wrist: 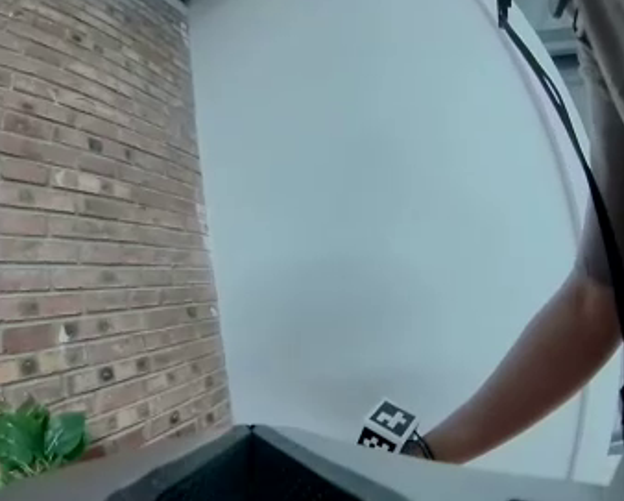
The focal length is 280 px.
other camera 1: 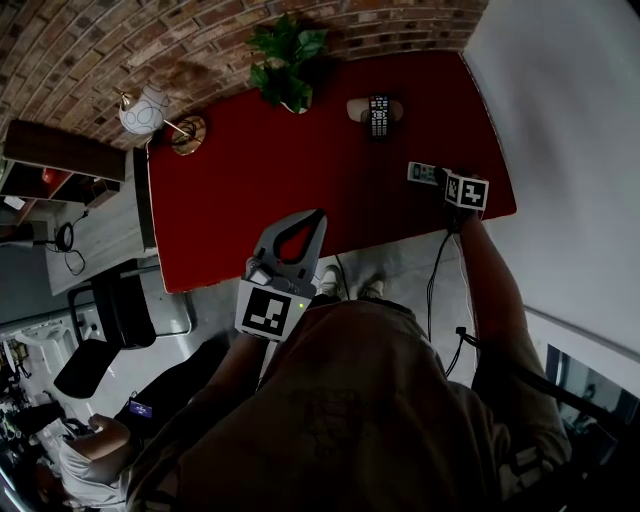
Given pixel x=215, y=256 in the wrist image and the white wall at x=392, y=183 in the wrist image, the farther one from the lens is pixel x=215, y=256 in the wrist image.
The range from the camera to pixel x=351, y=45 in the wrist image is 831 millimeters.
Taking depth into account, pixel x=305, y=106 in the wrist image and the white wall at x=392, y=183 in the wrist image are 376 millimeters apart.
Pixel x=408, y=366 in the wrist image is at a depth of 703 millimeters.
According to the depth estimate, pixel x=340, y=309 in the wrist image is 782 millimeters from the camera.
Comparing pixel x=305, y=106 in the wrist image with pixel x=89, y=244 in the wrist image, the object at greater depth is pixel x=305, y=106 in the wrist image.
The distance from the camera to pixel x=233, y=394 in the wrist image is 869 millimeters.
